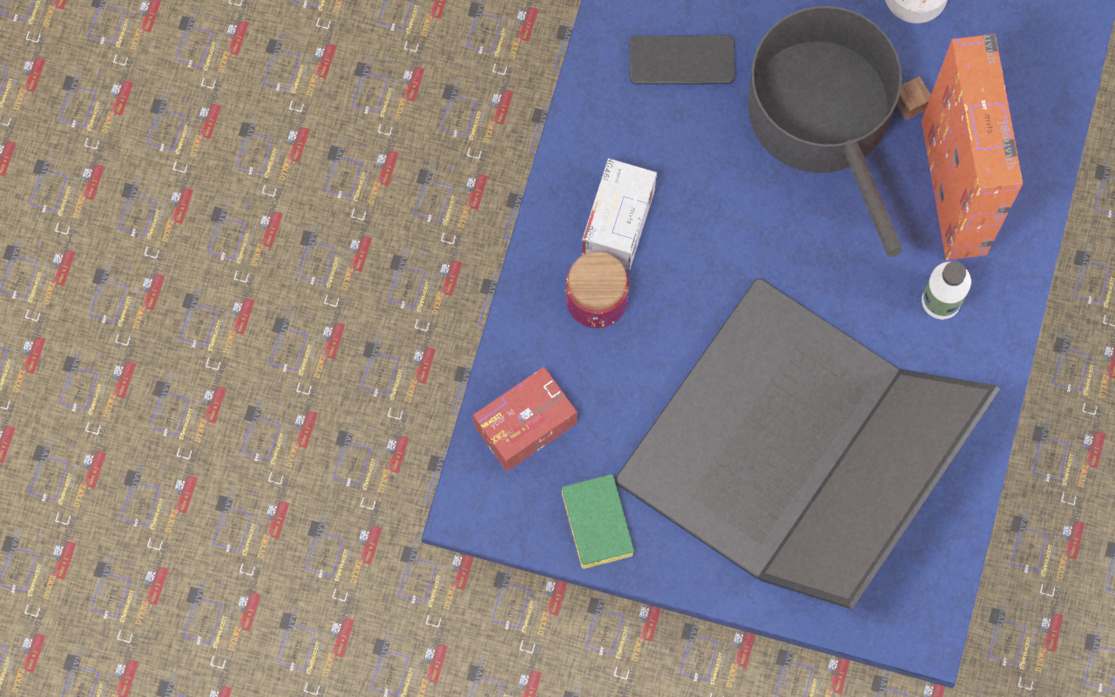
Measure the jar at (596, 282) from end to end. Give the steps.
Real size ~ 10.5 cm
Edge pixels: (595, 328), (598, 252)
Size in the image = sqrt((598 - 595)**2 + (328 - 252)**2) = 76 px
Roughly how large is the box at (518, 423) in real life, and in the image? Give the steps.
Real size ~ 12.0 cm
Edge pixels: (487, 444), (563, 393)
Size in the image = sqrt((563 - 487)**2 + (444 - 393)**2) = 92 px
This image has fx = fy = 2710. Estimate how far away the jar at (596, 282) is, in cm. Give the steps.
Depth = focal length * real size / size in the image = 2710 * 10.5 / 76 = 374.4 cm
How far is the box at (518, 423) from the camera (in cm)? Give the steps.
Depth = focal length * real size / size in the image = 2710 * 12.0 / 92 = 353.5 cm
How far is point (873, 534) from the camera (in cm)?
340.3
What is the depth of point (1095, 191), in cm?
438.0
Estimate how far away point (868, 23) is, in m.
3.631
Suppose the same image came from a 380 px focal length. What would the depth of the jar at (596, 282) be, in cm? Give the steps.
Depth = focal length * real size / size in the image = 380 * 10.5 / 76 = 52.5 cm
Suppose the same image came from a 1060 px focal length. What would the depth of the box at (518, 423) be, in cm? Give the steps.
Depth = focal length * real size / size in the image = 1060 * 12.0 / 92 = 138.3 cm
